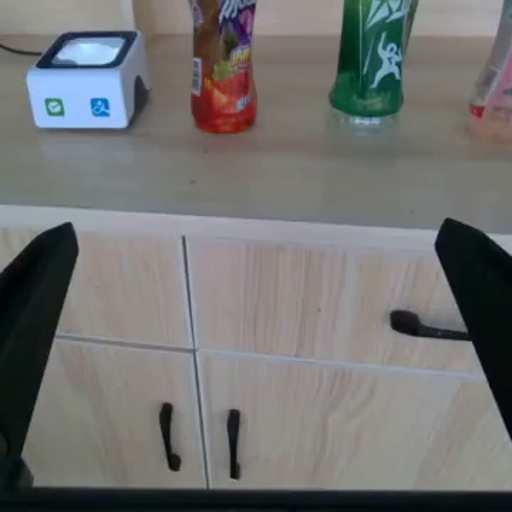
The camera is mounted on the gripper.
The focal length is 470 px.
Operator: where is the white barcode scanner relative to the camera? answer as x, y, z in mm, using x right, y down, z forward.
Robot: (-132, -172, 448)
Operator: Give the 3D coordinates of the tea bottle relative to the camera origin, in mm, with the axis convention x right, y down, z forward.
Robot: (-1, -171, 419)
